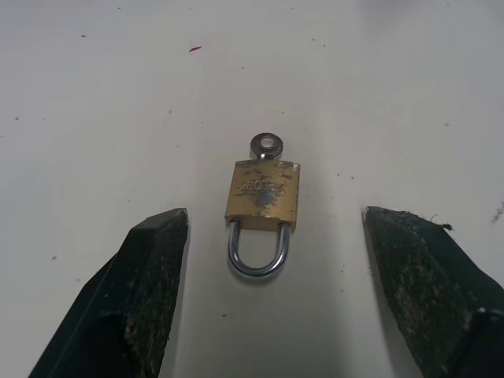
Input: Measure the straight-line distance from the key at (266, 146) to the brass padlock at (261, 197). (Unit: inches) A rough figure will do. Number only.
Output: 1
